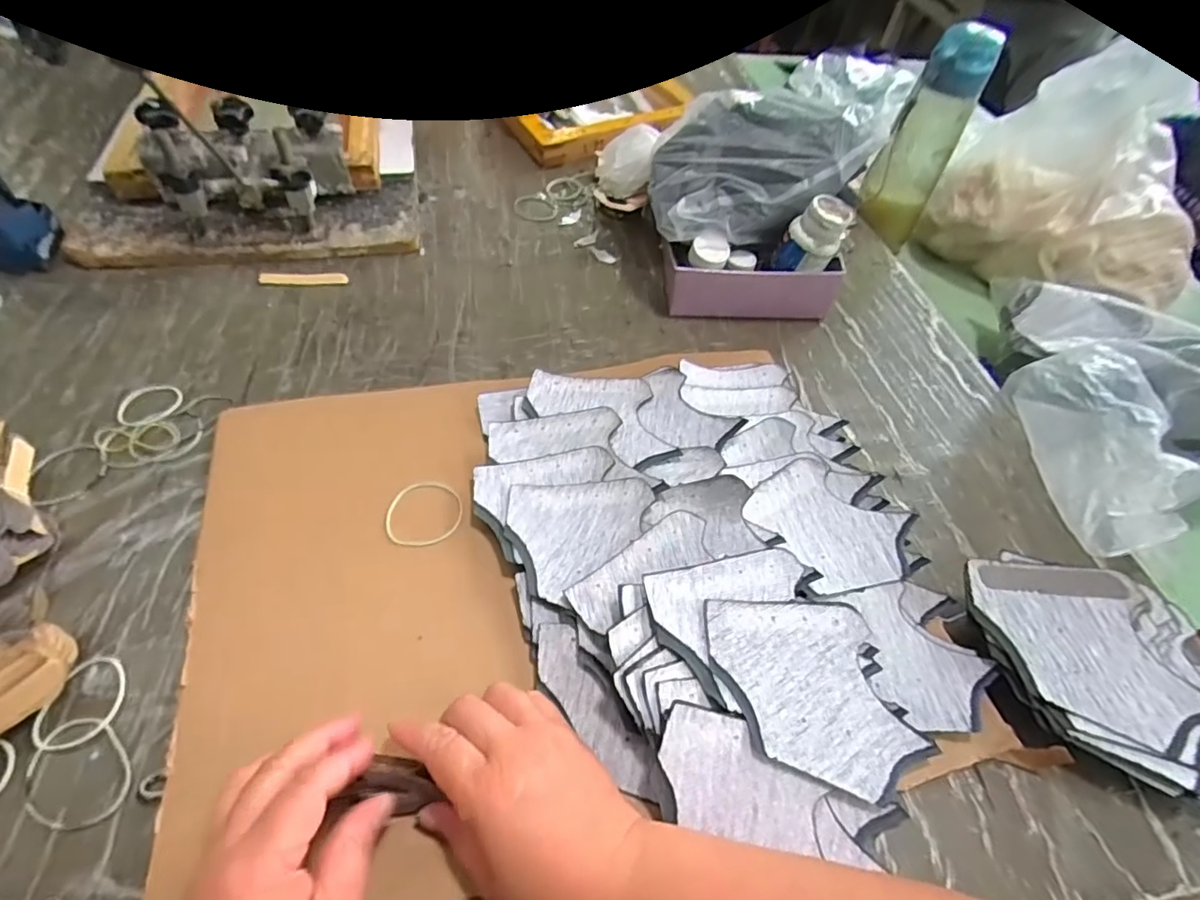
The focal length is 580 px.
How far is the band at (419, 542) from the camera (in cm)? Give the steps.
Edge pixels: (384, 516), (463, 516)
Real span ~ 5.9 cm
Span in pixels = 463 - 384 = 79 px
Distance from the camera = focal length * real span / span in pixels = 580 * 5.9 / 79 = 43.3 cm
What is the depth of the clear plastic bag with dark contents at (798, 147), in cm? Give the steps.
Edge pixels: (650, 169), (916, 79)
Real span ~ 26.9 cm
Span in pixels = sqrt((916 - 650)**2 + (169 - 79)**2) = 281 px
Distance from the camera = focal length * real span / span in pixels = 580 * 26.9 / 281 = 55.5 cm
